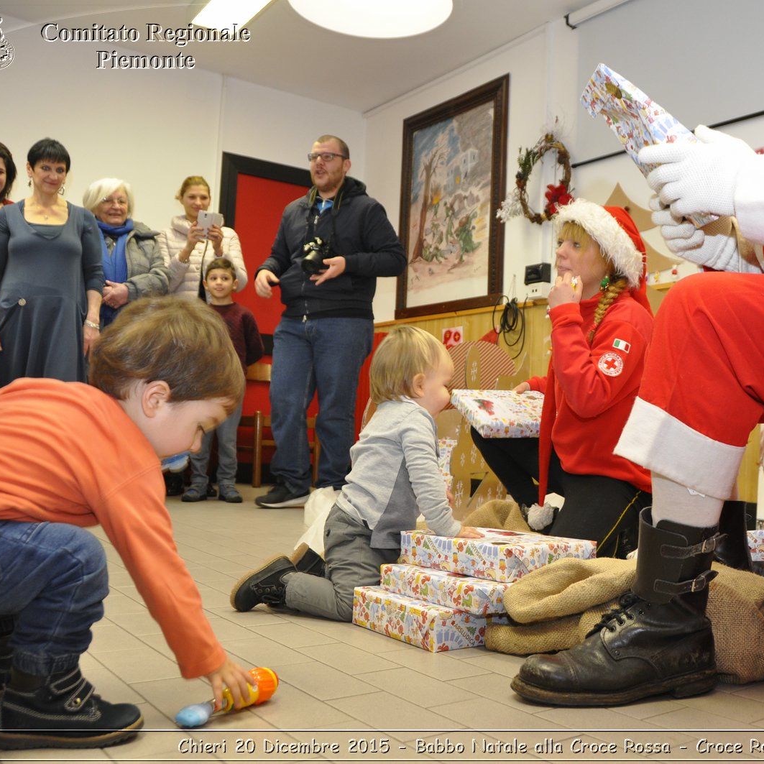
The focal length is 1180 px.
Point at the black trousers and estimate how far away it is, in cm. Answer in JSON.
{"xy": [581, 494], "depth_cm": 280.2}
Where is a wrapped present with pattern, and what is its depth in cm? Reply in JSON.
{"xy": [491, 551], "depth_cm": 230.0}
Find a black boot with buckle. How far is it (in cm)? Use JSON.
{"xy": [642, 629], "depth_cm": 190.2}
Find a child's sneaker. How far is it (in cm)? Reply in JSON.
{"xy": [63, 716], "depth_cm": 166.2}
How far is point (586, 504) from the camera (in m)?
2.769
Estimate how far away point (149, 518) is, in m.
1.700
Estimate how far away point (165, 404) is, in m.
1.808
